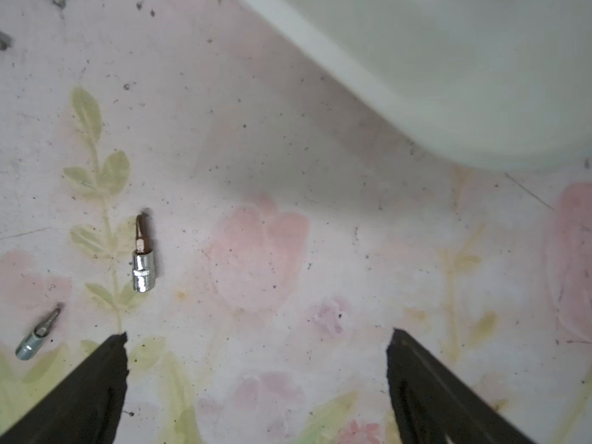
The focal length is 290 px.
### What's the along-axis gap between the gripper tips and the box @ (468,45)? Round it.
Depth-wise, along the approach, the box @ (468,45) lies in front of the fingers by 8 centimeters.

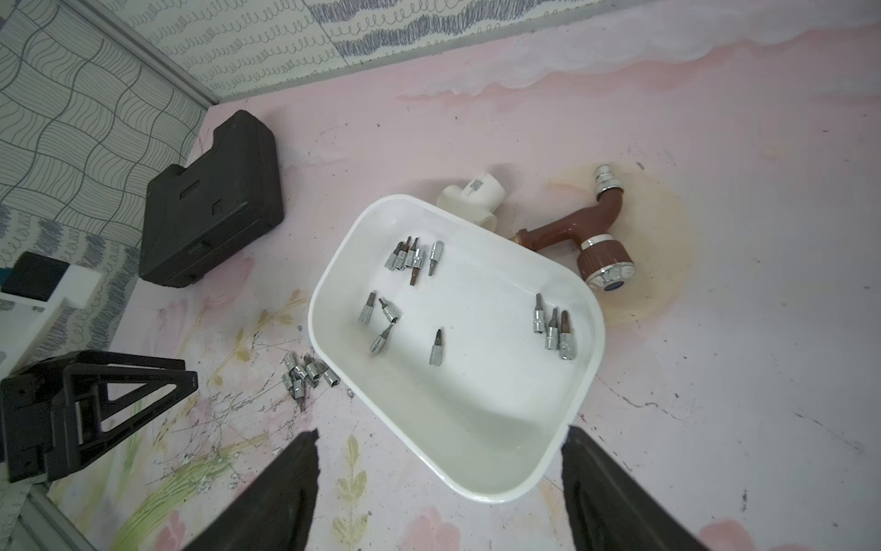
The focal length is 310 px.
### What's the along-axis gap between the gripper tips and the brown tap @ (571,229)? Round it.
Depth-wise, along the approach, the brown tap @ (571,229) lies in front of the fingers by 20 centimeters.

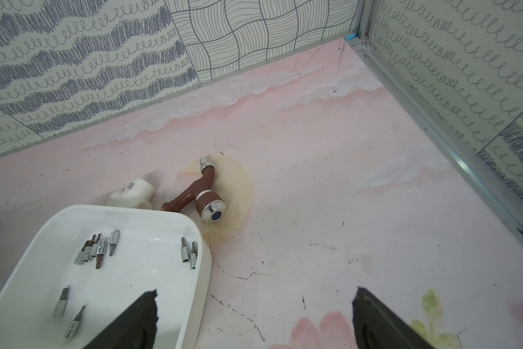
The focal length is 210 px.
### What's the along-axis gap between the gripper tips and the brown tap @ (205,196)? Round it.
Depth-wise, along the approach, the brown tap @ (205,196) lies in front of the fingers by 19 centimeters.

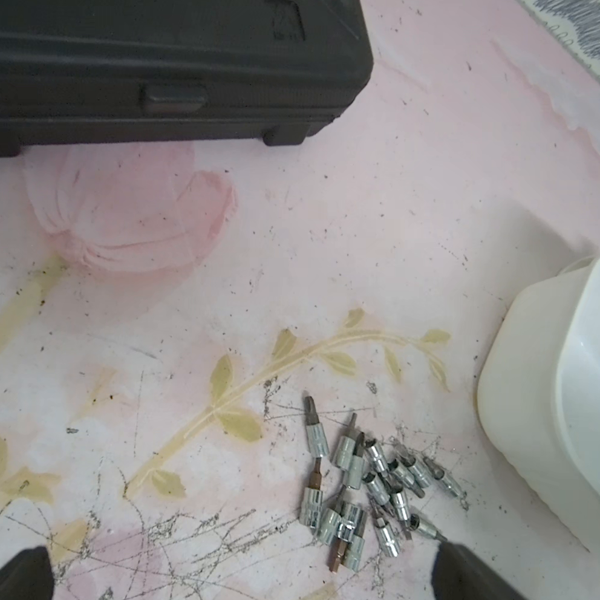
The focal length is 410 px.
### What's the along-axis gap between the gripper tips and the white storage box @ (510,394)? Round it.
Depth-wise, along the approach, the white storage box @ (510,394) lies in front of the fingers by 17 centimeters.

